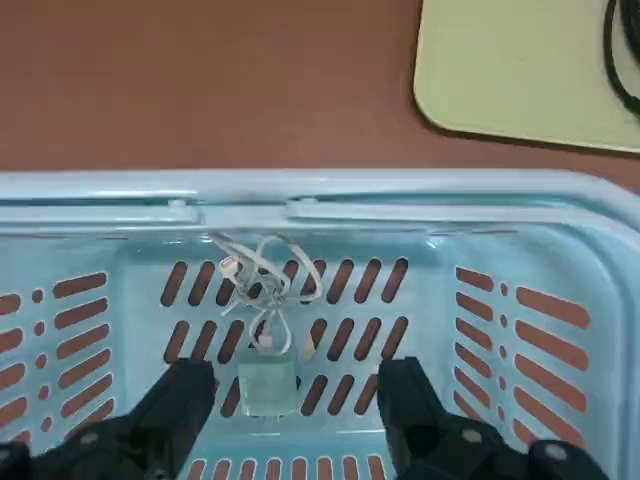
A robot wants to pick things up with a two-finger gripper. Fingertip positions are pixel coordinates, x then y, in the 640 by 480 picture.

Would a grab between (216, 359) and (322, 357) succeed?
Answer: Yes

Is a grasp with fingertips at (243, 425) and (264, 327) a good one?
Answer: Yes

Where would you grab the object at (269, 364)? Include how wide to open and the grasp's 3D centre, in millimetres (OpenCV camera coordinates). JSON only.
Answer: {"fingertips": [[229, 371], [310, 368]], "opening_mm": 64, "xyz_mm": [-42, 100, 306]}

